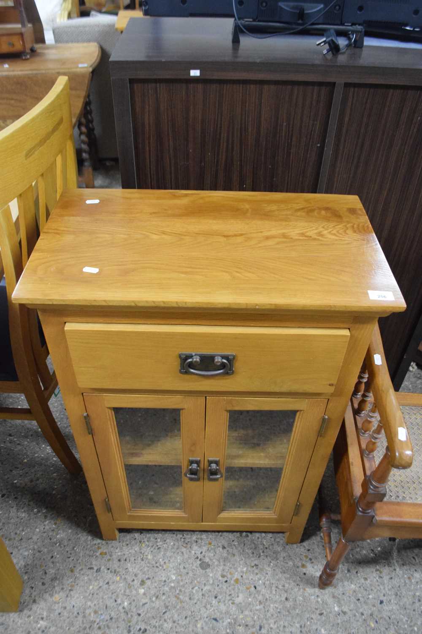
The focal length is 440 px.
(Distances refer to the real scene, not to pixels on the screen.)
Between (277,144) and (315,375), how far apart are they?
552mm

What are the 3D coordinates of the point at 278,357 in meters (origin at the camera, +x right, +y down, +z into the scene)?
(0.11, 0.07, 0.75)

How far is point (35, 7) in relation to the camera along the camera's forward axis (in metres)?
2.17

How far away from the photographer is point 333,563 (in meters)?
1.02

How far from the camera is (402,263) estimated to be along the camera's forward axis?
1.23 m

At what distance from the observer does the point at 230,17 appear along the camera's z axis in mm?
1114

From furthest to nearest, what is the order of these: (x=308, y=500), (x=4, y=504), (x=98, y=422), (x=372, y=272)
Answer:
1. (x=4, y=504)
2. (x=308, y=500)
3. (x=98, y=422)
4. (x=372, y=272)

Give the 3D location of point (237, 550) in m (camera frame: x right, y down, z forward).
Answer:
(0.07, 0.62, 1.17)

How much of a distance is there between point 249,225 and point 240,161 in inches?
11.1

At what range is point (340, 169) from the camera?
1.05 m

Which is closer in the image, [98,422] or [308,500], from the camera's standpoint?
[98,422]

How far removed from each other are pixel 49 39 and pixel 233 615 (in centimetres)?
287

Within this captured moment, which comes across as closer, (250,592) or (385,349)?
(250,592)

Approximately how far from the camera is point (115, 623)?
1041 mm

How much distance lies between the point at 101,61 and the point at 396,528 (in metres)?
2.48

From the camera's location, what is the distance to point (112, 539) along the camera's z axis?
3.86 ft

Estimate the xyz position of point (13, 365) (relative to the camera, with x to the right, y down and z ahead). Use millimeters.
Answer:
(-473, 116, 1062)

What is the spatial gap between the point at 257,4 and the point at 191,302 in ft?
2.68

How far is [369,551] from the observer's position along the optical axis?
1.18m

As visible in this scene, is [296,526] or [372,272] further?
[296,526]

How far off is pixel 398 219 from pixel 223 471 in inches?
30.3

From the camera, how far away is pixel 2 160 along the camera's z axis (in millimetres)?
764

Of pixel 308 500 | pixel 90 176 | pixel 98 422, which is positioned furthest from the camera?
pixel 90 176
